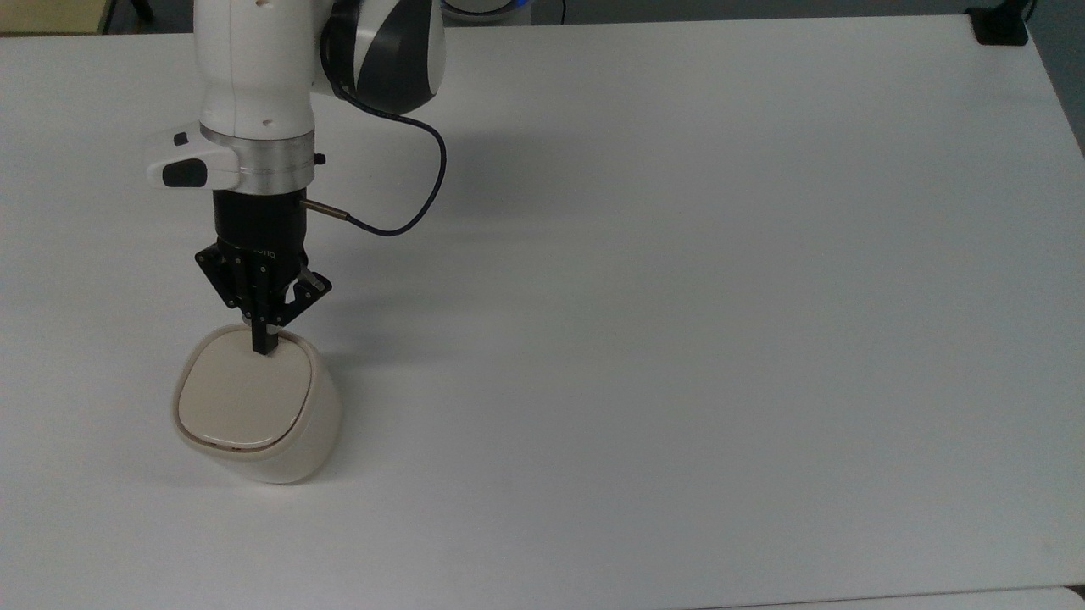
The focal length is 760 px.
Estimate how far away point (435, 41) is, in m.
0.63
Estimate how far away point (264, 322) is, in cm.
69.7
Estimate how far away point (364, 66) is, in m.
0.62
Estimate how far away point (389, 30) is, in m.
0.61
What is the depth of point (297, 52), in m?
0.56
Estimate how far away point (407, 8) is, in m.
0.61
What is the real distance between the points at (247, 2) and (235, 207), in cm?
16.4
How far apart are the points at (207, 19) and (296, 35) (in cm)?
6.0
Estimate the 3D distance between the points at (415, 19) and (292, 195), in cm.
18.1
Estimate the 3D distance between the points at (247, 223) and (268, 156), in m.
0.07
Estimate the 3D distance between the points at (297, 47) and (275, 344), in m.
0.29
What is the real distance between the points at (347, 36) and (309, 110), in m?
0.07
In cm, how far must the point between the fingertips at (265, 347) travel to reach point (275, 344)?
1.6
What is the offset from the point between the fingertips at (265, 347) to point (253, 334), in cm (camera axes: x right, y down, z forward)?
-0.5, -1.4, -1.9
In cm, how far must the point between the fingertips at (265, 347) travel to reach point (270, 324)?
3.9
